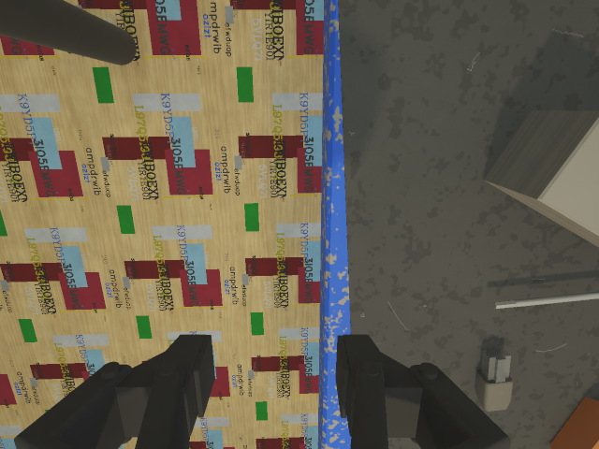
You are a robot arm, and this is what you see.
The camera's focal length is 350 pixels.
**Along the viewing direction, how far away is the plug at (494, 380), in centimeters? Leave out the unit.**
19.3

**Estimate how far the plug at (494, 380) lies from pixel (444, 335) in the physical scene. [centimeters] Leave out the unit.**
3.6

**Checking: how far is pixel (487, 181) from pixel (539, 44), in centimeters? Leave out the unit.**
6.0

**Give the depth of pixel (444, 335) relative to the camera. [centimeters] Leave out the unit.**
19.4

